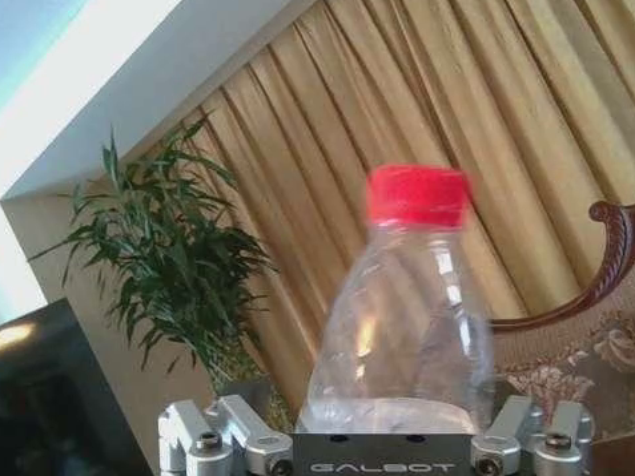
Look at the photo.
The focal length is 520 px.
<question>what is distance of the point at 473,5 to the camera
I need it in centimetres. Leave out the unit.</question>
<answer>219.2</answer>
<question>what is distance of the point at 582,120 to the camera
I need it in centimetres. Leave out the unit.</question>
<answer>202.2</answer>
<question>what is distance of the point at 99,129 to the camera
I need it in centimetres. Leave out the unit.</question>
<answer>255.0</answer>
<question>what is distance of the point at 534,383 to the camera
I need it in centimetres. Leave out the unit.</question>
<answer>149.8</answer>
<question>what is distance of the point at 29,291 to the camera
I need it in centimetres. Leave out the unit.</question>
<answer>269.0</answer>
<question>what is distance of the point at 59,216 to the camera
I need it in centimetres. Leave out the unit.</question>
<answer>293.7</answer>
